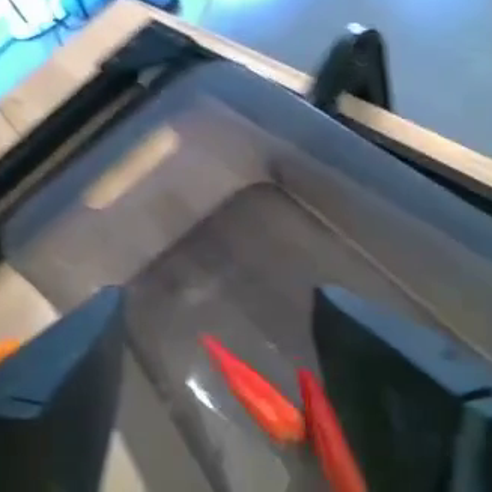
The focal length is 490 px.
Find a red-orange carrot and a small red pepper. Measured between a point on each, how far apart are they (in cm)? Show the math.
Red-orange carrot: pixel (325, 437), depth ≈ 19.6 cm
Small red pepper: pixel (274, 414), depth ≈ 21.0 cm
Offset in the image plane ≈ 1.8 cm
Depth offset = 21.0 - 19.6 = 1.4 cm
Straight-line distance = sqrt(offset in the image plane^2 + depth offset^2) = sqrt(1.8^2 + 1.4^2) = 2.3 cm
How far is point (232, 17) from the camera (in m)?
1.99
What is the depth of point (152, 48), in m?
0.38
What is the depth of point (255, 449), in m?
0.21
